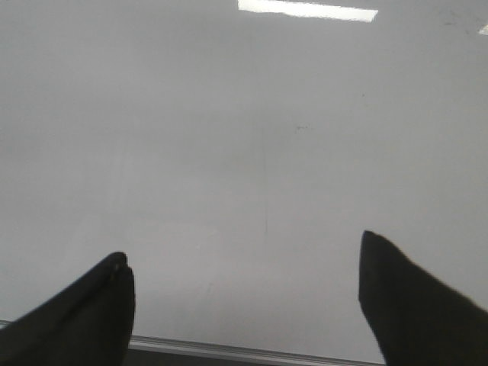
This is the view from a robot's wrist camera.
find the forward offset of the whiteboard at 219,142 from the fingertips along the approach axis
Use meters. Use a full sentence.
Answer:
The forward offset of the whiteboard at 219,142 from the gripper's fingertips along the approach axis is 0.209 meters.
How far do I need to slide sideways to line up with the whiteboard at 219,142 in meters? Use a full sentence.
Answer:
Relative to the jaws, the side-to-side position of the whiteboard at 219,142 is 0.024 meters left.
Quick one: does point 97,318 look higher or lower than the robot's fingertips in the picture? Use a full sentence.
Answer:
Point 97,318 is lower in the picture.
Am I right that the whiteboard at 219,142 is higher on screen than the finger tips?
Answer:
Yes.
